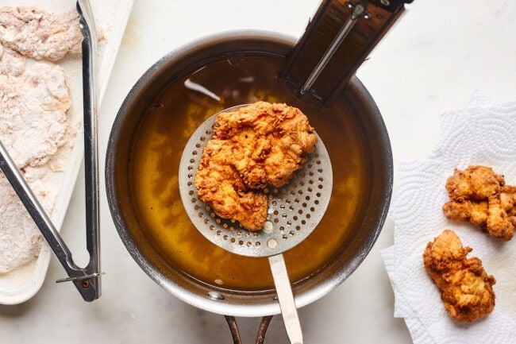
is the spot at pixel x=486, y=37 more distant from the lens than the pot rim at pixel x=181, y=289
Yes.

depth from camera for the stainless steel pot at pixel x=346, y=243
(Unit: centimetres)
~70.1 centimetres.

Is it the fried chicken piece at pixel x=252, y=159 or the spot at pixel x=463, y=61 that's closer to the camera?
The fried chicken piece at pixel x=252, y=159.

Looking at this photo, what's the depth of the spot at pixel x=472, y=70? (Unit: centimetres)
~78.4 centimetres.

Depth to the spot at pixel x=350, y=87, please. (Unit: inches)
~26.8 inches.

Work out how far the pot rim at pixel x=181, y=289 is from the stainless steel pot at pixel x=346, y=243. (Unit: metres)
~0.148 metres.

